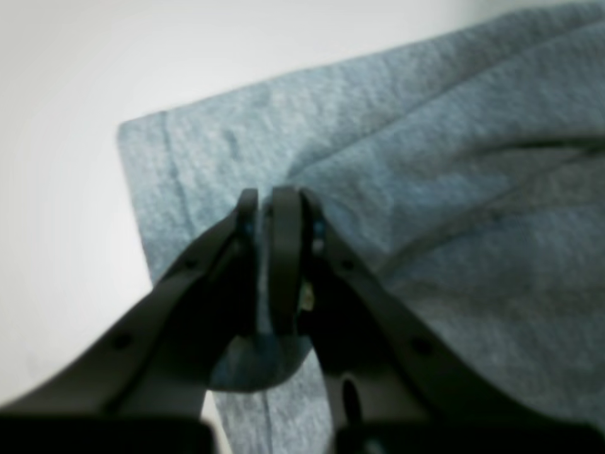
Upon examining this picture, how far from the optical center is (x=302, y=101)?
0.146 meters

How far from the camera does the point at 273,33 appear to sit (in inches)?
5.41

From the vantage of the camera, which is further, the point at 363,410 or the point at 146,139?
the point at 146,139

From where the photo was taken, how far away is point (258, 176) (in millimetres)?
155

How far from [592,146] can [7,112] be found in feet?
0.820

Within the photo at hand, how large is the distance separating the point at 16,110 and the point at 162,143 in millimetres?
73

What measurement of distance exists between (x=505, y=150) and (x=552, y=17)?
5.7cm

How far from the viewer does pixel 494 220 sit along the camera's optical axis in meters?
0.141

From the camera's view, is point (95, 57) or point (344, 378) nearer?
point (344, 378)

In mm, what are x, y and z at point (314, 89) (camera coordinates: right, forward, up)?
(4, 144, 57)

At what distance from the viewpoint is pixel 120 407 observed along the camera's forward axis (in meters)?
0.048

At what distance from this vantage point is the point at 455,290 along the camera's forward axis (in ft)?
0.475

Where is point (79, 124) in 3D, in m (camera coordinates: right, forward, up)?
(-0.103, 0.151, 0.047)

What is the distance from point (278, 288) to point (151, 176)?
97mm

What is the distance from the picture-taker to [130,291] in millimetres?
171

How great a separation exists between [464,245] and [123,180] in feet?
0.501

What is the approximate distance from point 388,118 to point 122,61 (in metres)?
0.116

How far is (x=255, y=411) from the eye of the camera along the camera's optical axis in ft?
0.506

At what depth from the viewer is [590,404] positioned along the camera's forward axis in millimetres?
151

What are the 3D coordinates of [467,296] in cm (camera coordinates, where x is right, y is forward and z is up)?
(6.8, 14.5, -2.8)

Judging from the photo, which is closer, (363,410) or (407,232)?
(363,410)
